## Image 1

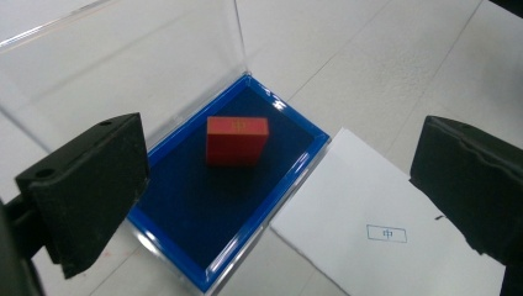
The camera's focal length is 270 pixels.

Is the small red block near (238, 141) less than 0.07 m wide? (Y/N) Y
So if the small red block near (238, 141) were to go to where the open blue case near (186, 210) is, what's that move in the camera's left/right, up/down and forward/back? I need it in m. Left by 0.032 m, down by 0.041 m, forward by 0.010 m
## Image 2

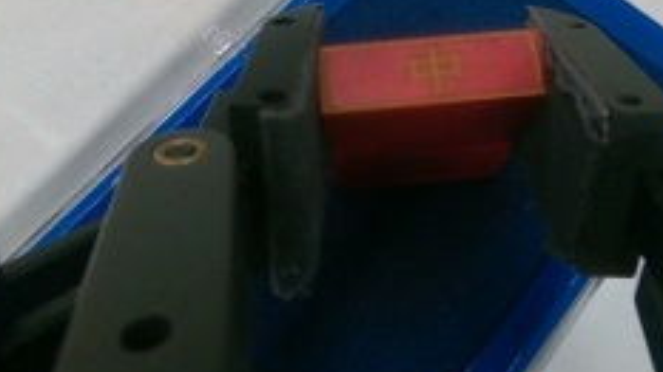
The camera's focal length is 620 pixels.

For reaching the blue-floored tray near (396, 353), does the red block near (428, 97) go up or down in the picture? Down
